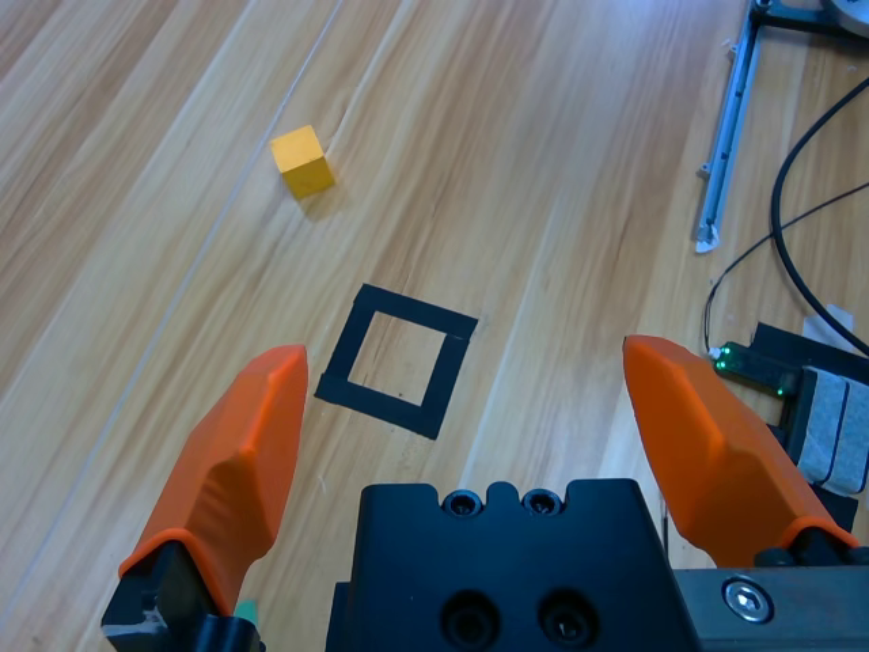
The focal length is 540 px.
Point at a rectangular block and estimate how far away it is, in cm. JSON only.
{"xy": [302, 162], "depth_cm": 44.9}
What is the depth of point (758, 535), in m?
0.090
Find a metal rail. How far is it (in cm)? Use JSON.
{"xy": [727, 136], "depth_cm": 45.0}
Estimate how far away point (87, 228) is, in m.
0.499
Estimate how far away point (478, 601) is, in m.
0.066
